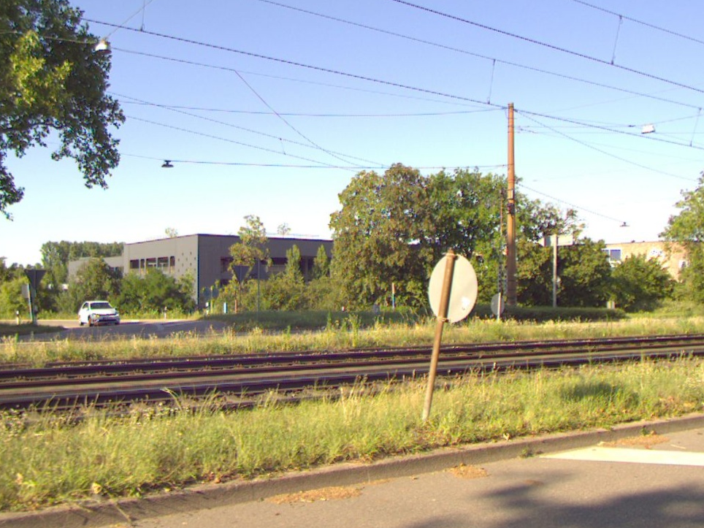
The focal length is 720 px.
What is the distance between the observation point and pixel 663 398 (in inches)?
337

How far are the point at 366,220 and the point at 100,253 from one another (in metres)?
32.3

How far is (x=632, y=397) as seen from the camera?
8.22 m

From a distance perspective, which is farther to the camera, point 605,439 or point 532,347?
point 532,347

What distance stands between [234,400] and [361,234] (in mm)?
48820

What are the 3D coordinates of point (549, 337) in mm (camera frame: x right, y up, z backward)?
(4946, -1808, -19431)

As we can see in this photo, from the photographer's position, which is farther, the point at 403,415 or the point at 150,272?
the point at 150,272

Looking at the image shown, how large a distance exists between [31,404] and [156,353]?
5047 millimetres

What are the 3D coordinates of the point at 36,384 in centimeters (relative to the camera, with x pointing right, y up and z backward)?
(-409, -151, -881)

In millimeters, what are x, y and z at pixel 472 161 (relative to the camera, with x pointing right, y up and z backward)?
(9795, 8259, -62736)

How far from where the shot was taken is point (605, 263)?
205 feet

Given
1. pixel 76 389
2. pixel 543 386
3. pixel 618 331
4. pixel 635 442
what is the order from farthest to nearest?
1. pixel 618 331
2. pixel 76 389
3. pixel 543 386
4. pixel 635 442

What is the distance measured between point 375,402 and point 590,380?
9.09 ft

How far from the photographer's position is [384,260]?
60.3 metres

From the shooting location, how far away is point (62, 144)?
97.5 feet

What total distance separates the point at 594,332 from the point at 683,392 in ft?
44.3

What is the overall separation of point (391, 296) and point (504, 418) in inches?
2014

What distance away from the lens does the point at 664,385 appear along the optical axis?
9.12 m

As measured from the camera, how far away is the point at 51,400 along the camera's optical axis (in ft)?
26.7

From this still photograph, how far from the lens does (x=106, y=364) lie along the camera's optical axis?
11.6m

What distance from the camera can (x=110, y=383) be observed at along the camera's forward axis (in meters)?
9.19

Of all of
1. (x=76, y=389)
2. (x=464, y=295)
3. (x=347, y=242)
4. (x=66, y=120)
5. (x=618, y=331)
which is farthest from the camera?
(x=347, y=242)

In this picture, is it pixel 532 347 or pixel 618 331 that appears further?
pixel 618 331
